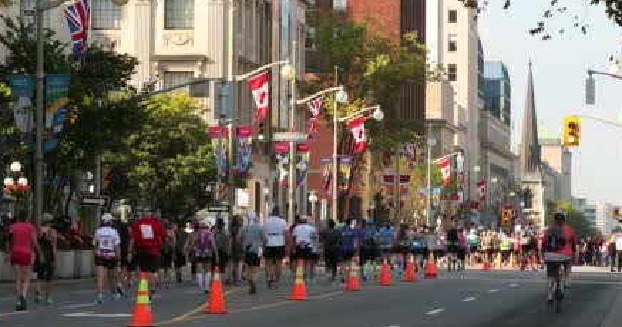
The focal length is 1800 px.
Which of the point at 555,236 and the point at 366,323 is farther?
the point at 555,236

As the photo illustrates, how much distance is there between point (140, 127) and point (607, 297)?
59.2ft

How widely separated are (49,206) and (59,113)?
882 cm

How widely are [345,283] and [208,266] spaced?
9036 millimetres

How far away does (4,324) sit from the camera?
25.2m

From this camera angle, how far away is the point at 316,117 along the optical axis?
74423 millimetres

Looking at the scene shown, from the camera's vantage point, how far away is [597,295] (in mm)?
42610

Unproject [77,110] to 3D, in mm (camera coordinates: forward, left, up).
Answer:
(52444, 6819, 1560)

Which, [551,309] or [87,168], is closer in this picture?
[551,309]

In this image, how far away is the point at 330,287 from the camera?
43.4 meters

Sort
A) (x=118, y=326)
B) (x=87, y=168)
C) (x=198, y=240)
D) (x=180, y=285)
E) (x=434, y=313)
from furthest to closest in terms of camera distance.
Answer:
1. (x=87, y=168)
2. (x=180, y=285)
3. (x=198, y=240)
4. (x=434, y=313)
5. (x=118, y=326)

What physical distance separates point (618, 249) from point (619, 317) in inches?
1907

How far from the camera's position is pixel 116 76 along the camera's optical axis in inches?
2128

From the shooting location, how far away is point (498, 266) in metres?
78.3

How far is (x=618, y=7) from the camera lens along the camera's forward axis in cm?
2597

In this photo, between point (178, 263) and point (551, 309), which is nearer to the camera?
point (551, 309)

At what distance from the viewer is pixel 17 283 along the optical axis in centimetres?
2932

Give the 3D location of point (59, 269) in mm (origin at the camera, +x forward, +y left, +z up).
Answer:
(49128, 6900, -2905)

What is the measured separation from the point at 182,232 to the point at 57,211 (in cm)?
1133

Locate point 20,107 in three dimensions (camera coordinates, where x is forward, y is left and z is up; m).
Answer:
(45.64, 7.39, 1.43)

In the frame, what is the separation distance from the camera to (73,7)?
48.1 meters

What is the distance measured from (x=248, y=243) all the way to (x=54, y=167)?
47.0ft

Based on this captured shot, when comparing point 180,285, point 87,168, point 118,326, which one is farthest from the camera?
point 87,168
